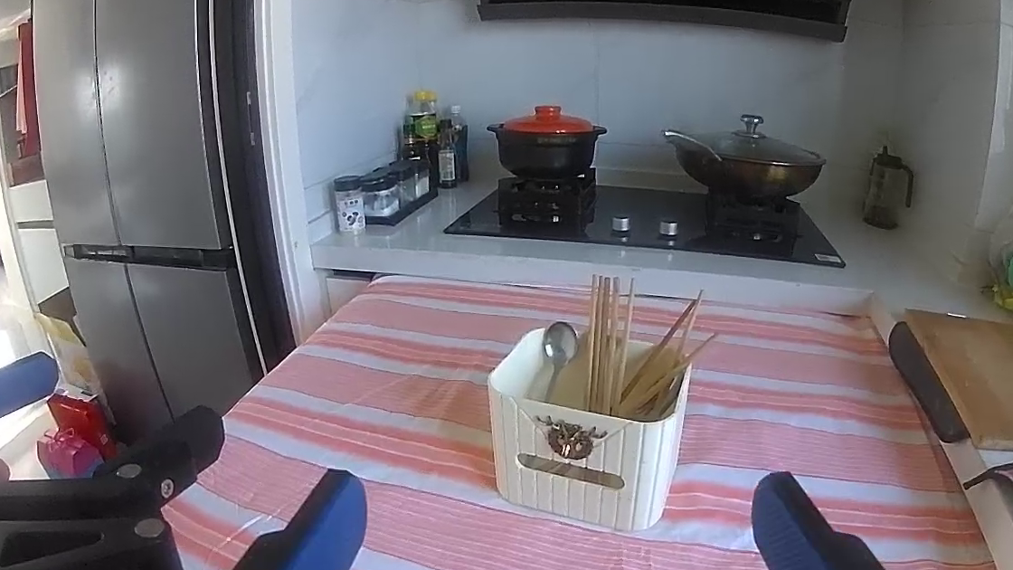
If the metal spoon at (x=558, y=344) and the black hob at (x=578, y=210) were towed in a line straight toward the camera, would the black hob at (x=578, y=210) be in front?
No.
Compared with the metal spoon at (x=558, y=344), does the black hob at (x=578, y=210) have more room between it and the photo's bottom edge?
Yes.
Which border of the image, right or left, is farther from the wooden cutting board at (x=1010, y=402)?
Left.
